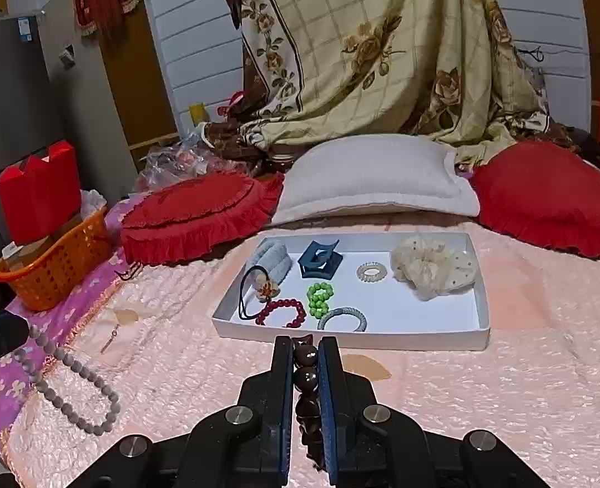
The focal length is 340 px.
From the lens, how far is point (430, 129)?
103.2 centimetres

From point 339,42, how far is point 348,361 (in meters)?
1.012

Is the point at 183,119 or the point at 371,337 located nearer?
the point at 371,337

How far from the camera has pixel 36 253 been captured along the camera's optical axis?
0.550m

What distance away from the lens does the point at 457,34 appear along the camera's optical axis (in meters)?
0.836

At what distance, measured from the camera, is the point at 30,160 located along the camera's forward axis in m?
0.516

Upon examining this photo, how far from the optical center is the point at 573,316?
0.321 metres

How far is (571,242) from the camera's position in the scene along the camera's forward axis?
41.7 centimetres

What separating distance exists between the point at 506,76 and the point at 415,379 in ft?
3.324

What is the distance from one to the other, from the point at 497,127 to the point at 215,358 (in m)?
1.090

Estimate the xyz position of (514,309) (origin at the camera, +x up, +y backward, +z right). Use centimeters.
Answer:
(-7.8, -35.7, 26.5)

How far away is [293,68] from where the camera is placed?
1.107 metres

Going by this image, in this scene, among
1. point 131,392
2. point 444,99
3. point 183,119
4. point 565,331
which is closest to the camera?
point 565,331

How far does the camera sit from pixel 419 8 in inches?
31.89

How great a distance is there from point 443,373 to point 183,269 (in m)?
0.474

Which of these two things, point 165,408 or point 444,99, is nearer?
point 165,408

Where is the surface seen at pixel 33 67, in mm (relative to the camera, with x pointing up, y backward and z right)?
(835, -1056, -1219)

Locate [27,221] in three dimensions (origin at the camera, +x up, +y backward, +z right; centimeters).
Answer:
(5.6, -54.9, -56.9)

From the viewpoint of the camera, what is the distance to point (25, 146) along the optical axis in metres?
1.118

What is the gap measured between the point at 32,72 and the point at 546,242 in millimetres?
1905

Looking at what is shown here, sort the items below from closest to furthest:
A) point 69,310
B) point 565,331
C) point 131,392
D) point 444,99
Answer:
point 565,331 → point 131,392 → point 69,310 → point 444,99

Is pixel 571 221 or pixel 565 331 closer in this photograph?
pixel 565 331

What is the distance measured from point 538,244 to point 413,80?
0.650 m
